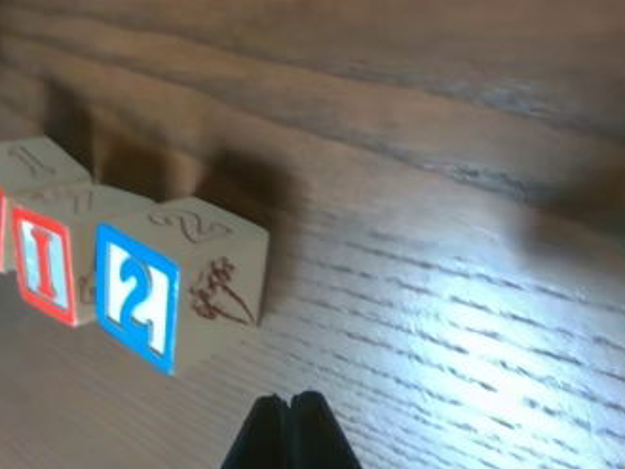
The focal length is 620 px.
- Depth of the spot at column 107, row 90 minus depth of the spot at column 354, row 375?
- 0.031 m
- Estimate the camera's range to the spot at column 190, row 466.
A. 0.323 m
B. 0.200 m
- B
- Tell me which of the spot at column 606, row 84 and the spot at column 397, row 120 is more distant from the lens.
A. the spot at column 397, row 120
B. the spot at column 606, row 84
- A
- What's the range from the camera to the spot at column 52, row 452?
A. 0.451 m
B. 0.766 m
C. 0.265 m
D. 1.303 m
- C
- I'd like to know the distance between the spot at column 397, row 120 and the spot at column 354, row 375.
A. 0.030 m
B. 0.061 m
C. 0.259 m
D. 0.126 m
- B
